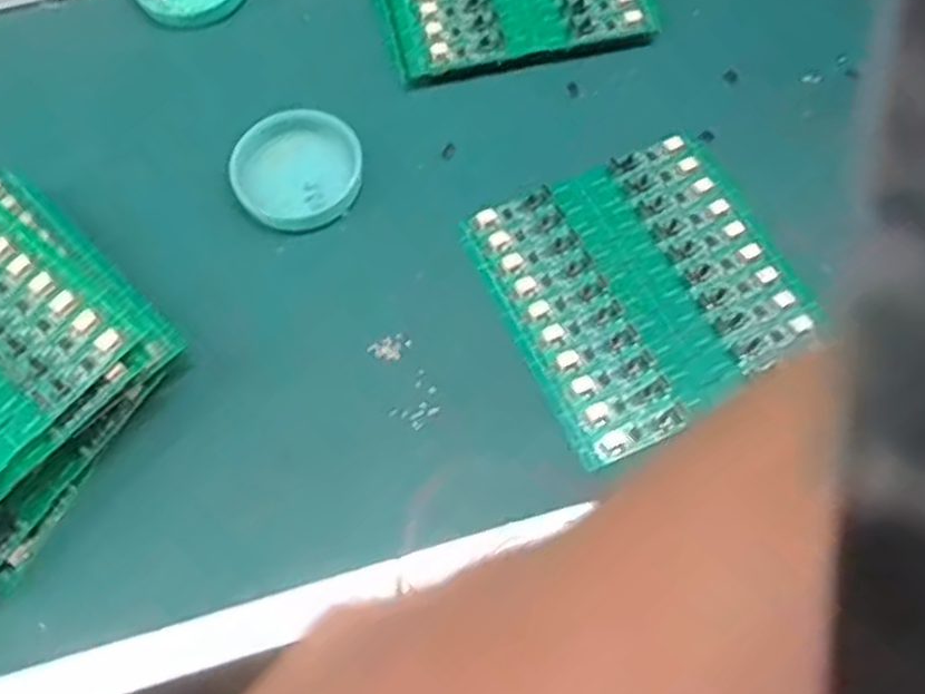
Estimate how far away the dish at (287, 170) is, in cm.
44.3
